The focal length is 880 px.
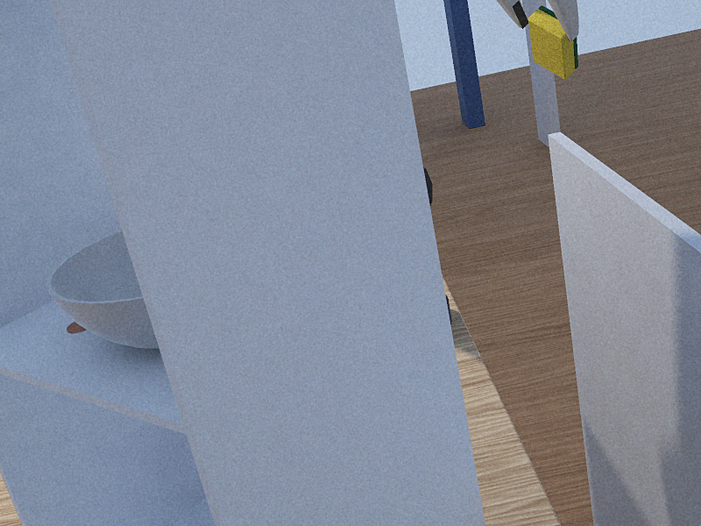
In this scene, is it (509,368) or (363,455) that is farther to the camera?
(509,368)

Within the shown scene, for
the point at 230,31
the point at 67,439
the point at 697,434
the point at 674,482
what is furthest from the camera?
the point at 674,482

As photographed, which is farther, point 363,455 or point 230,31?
point 363,455

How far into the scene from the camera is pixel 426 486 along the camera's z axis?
0.679 metres

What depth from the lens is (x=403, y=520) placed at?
659 mm

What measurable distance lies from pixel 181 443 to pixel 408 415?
28.6 centimetres

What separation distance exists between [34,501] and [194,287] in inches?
13.84

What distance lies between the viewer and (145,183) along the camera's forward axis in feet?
1.475

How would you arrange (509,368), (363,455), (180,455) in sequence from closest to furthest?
(363,455) → (180,455) → (509,368)

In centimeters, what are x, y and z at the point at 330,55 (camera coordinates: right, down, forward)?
(-1.2, -13.0, 54.9)

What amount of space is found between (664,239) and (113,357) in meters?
0.642

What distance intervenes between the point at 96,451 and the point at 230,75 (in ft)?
1.371

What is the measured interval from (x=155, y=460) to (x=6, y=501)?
0.243 meters

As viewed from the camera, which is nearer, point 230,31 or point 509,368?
point 230,31

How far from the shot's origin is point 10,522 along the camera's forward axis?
2.993 feet

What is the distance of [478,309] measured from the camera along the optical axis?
260.3 cm

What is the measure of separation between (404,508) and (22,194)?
384 mm

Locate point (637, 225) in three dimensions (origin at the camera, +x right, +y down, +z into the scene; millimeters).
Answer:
(345, -45, 1055)

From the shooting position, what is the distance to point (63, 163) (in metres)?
0.717

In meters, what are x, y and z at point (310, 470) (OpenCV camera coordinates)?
(-0.026, 0.135, 0.571)

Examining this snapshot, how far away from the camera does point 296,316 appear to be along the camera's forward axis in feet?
1.794

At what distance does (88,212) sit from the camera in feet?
2.426

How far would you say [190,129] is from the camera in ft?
1.538
